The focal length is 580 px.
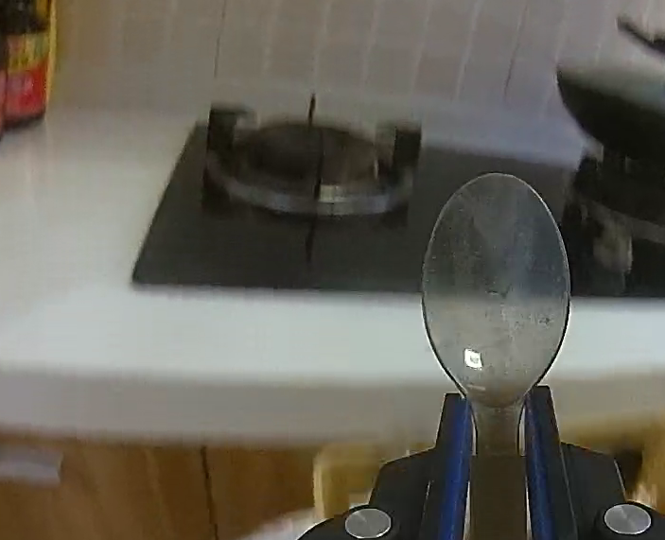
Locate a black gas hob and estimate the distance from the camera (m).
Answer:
[312, 208], 0.523 m

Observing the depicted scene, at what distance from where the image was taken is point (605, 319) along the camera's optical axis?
1.358 feet

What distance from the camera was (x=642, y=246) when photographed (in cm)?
55.7

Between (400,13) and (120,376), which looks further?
(400,13)

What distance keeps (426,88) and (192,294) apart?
59.0 centimetres

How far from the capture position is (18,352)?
307 mm

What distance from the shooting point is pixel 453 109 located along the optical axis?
2.835ft

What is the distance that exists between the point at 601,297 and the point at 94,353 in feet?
1.255

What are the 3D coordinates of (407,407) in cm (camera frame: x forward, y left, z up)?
(34.0, -4.3, -8.2)

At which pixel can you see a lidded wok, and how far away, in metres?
(651, 113), 0.518 metres

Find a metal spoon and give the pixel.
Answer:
(497, 274)

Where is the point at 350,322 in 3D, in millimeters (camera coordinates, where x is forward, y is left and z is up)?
(379, -11, -34)

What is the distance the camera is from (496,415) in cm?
11.4

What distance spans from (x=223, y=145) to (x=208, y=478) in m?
0.338

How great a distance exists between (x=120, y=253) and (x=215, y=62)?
46.5 cm

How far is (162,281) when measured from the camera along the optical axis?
0.388 metres

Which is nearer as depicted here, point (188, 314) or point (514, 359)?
point (514, 359)

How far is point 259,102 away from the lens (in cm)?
82.9

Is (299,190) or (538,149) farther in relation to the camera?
(538,149)

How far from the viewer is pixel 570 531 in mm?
69
